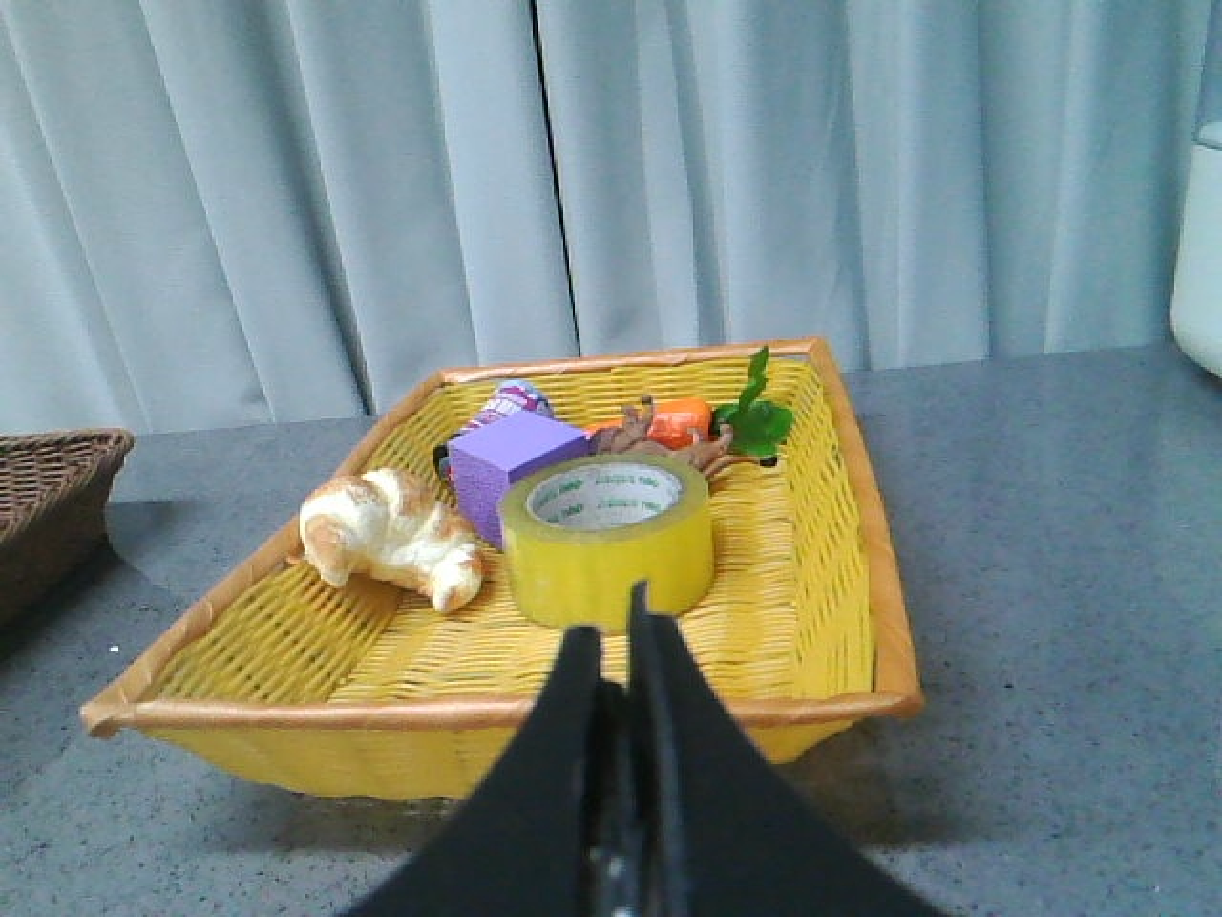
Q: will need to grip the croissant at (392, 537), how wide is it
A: roughly 5.8 cm
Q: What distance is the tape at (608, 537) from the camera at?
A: roughly 44.6 cm
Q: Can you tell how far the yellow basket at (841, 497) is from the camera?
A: roughly 44.3 cm
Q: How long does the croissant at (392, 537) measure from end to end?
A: roughly 9.4 cm
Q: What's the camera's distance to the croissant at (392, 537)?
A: roughly 48.7 cm
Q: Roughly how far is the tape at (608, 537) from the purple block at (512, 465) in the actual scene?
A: roughly 9.5 cm
